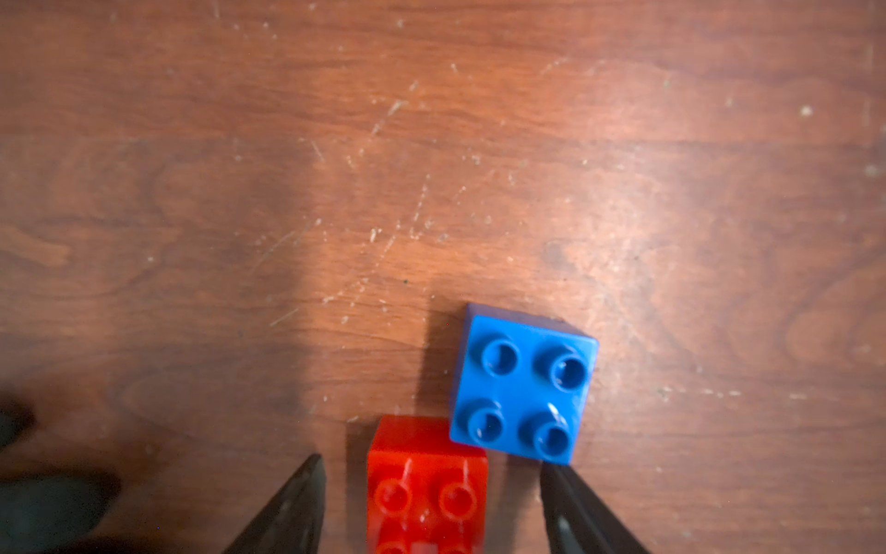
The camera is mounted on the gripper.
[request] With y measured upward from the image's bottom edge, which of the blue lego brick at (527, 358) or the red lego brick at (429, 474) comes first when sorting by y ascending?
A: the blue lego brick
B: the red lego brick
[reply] B
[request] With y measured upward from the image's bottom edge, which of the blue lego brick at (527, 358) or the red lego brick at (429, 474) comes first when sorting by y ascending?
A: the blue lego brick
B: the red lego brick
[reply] B
